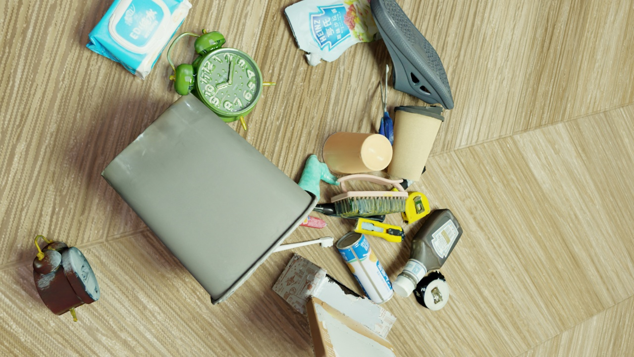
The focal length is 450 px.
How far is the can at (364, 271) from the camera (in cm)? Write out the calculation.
Edge pixels: (346, 234), (386, 302)
Actual span across the line of sight ≈ 14.4 cm
Span in pixels = √((386 − 346)² + (302 − 234)²) = 79 px
Depth = focal length × actual span ÷ span in pixels = 450 × 14.4 ÷ 79 = 82.0 cm
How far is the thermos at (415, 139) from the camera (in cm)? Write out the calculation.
Edge pixels: (420, 105), (412, 180)
Actual span across the line of sight ≈ 13.9 cm
Span in pixels = √((420 − 412)² + (180 − 105)²) = 75 px
Depth = focal length × actual span ÷ span in pixels = 450 × 13.9 ÷ 75 = 83.4 cm
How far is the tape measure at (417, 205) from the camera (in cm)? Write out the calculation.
Edge pixels: (412, 191), (412, 223)
Actual span across the line of sight ≈ 6.1 cm
Span in pixels = 223 − 191 = 32 px
Depth = focal length × actual span ÷ span in pixels = 450 × 6.1 ÷ 32 = 85.8 cm
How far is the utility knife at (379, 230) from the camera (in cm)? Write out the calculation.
Edge pixels: (355, 224), (404, 236)
Actual span across the line of sight ≈ 9.3 cm
Span in pixels = √((404 − 355)² + (236 − 224)²) = 50 px
Depth = focal length × actual span ÷ span in pixels = 450 × 9.3 ÷ 50 = 83.7 cm
